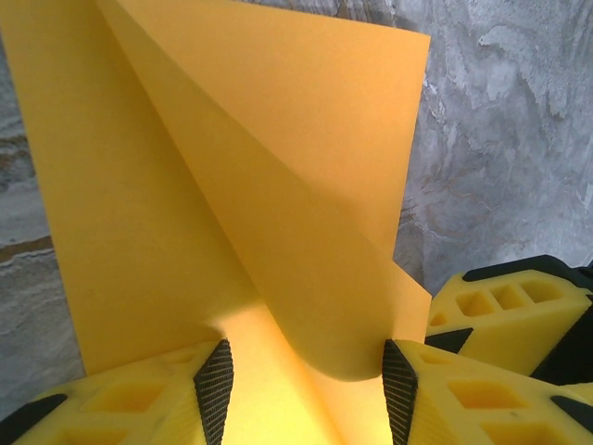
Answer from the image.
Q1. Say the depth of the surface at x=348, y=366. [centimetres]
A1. 9.5 cm

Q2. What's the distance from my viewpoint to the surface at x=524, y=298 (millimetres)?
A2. 124 mm

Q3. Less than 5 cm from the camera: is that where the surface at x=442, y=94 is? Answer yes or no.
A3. no

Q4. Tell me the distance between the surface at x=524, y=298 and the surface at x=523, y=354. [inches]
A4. 0.8 in

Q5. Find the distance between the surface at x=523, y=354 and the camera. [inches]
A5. 5.0 in

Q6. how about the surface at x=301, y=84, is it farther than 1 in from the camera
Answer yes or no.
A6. yes

